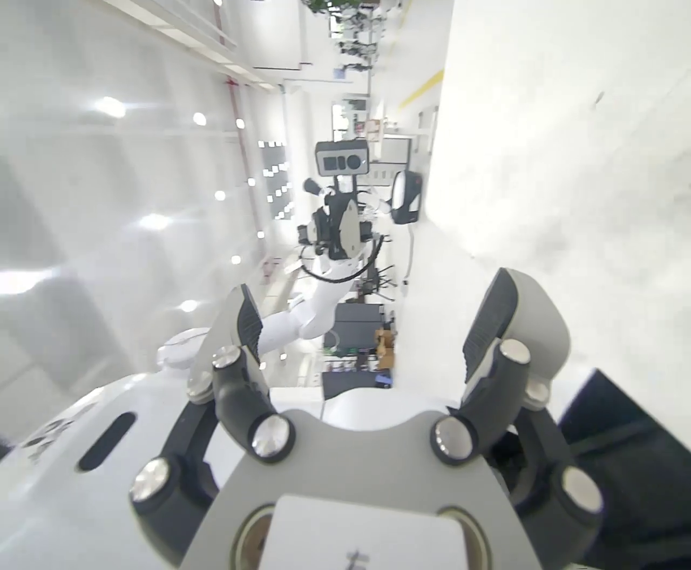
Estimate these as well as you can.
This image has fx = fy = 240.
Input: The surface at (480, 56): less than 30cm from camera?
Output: No.
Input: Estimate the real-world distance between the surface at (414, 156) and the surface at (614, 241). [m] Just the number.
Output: 3.718
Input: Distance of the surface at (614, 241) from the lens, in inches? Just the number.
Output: 7.5
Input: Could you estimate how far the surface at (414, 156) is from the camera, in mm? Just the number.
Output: 3510
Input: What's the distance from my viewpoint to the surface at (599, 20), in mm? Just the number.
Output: 204
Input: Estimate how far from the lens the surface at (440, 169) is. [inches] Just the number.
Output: 22.8
